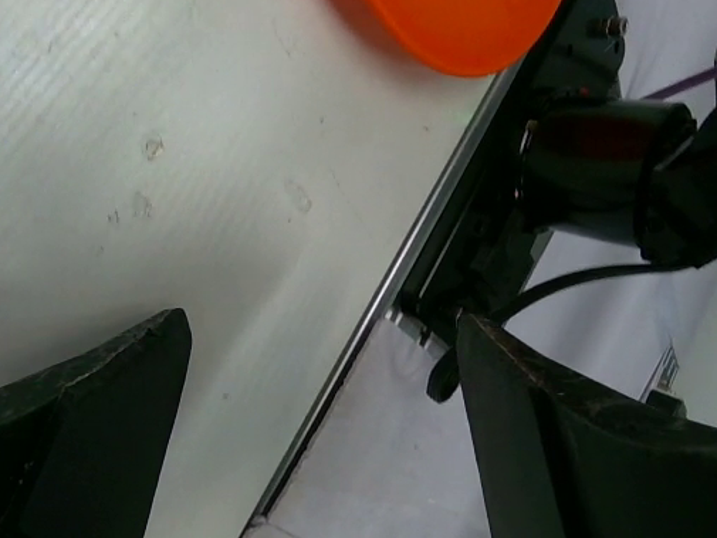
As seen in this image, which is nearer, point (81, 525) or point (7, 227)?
point (81, 525)

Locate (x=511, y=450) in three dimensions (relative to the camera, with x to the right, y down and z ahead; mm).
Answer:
(28, 33, 102)

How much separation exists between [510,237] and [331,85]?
128mm

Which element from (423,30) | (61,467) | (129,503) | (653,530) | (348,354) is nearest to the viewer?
(653,530)

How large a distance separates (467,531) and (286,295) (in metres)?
0.243

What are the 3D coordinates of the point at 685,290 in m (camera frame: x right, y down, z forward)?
(0.350, 0.023, 0.606)

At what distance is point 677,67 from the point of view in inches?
16.23

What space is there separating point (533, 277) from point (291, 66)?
0.210 meters

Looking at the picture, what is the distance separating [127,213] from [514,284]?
8.04 inches

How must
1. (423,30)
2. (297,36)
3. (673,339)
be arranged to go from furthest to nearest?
(673,339)
(423,30)
(297,36)

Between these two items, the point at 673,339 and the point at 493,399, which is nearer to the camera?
the point at 493,399

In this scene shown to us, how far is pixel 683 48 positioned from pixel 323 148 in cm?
36.2

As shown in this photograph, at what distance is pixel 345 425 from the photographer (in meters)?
0.227

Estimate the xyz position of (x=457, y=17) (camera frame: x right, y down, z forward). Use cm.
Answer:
(3.5, -9.0, 19.8)

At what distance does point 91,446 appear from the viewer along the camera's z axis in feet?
0.305

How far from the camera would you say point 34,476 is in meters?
0.077

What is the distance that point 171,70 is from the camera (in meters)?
0.137

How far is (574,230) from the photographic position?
0.248 m

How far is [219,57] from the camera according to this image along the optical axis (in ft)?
0.479

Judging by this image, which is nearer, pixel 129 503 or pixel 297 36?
pixel 129 503

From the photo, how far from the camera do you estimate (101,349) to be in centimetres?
11.0

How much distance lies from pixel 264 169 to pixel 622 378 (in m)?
0.468

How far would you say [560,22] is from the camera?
10.14 inches
